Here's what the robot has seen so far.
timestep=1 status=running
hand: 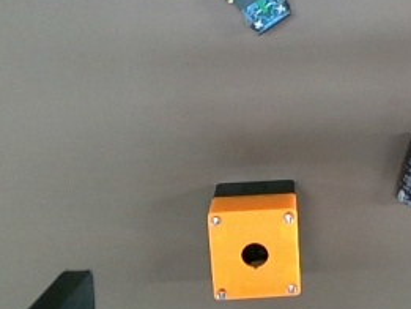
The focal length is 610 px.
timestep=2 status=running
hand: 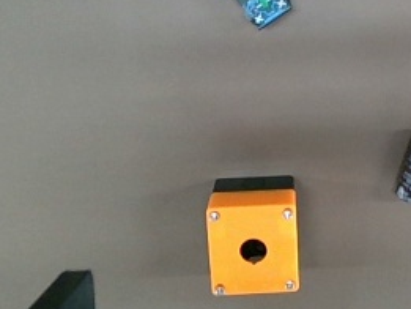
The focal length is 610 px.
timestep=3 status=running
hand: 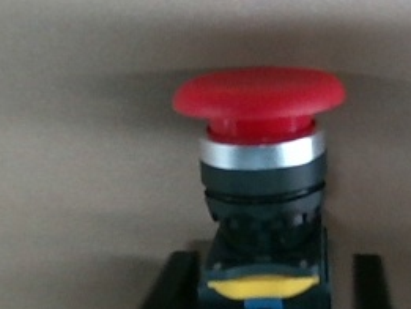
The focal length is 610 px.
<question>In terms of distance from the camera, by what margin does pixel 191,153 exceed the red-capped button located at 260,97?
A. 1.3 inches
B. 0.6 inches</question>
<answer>A</answer>
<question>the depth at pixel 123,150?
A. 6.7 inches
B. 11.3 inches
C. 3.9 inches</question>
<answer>A</answer>
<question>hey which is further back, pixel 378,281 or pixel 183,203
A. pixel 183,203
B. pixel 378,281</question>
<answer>A</answer>
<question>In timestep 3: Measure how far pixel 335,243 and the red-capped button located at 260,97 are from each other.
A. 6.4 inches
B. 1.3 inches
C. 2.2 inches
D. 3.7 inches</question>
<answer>C</answer>
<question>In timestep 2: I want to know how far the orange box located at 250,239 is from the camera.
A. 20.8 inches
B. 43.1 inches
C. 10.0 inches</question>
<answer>A</answer>
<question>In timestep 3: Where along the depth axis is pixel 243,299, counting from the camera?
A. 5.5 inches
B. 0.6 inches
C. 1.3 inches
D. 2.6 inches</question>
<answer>A</answer>
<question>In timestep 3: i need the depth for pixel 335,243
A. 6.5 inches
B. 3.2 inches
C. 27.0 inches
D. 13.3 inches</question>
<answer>A</answer>
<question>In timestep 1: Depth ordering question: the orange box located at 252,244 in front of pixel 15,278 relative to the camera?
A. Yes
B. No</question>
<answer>A</answer>
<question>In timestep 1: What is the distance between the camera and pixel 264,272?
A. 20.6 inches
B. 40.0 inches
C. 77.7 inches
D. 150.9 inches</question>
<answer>A</answer>
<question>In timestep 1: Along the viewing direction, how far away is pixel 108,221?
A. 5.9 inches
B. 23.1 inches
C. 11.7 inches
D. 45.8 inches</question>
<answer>B</answer>
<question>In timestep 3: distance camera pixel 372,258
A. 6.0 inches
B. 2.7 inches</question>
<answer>A</answer>
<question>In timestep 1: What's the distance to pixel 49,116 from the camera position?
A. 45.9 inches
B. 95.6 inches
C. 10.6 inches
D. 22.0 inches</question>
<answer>D</answer>
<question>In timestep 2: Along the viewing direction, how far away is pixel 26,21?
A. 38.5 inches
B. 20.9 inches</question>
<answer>B</answer>
